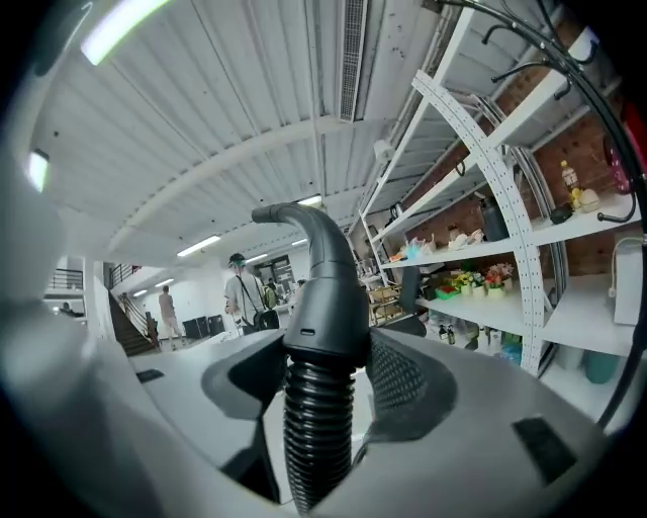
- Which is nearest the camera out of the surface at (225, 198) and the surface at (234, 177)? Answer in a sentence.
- Of the surface at (225, 198) and the surface at (234, 177), nearest the camera position is the surface at (234, 177).
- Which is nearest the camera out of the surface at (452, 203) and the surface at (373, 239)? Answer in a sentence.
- Of the surface at (452, 203) and the surface at (373, 239), nearest the camera position is the surface at (452, 203).
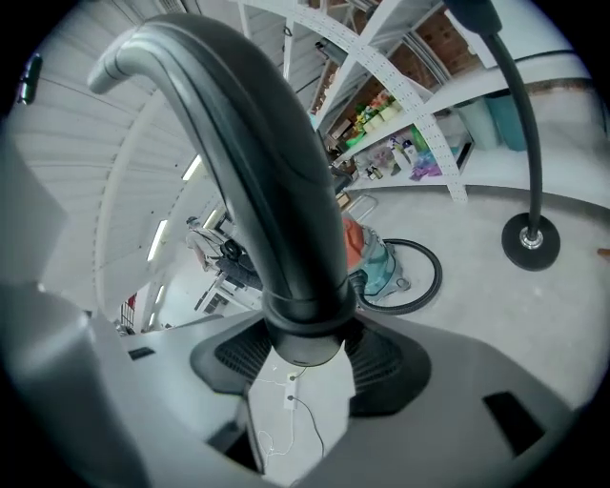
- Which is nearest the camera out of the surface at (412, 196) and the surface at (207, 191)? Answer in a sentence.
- Of the surface at (412, 196) and the surface at (207, 191), nearest the camera position is the surface at (412, 196).
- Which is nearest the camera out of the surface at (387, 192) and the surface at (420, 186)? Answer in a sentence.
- Of the surface at (387, 192) and the surface at (420, 186), nearest the camera position is the surface at (420, 186).
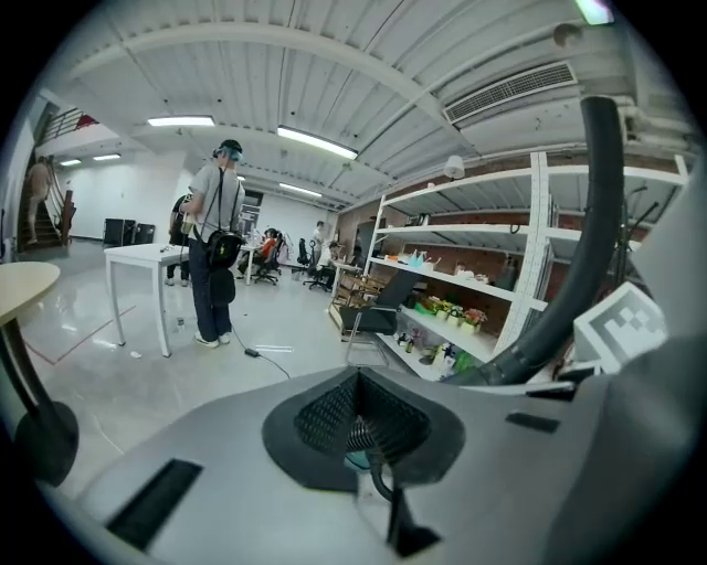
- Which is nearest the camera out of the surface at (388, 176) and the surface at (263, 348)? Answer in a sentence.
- Of the surface at (388, 176) and the surface at (263, 348), nearest the camera position is the surface at (263, 348).
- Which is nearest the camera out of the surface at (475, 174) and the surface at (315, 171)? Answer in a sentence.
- Of the surface at (475, 174) and the surface at (315, 171), nearest the camera position is the surface at (475, 174).
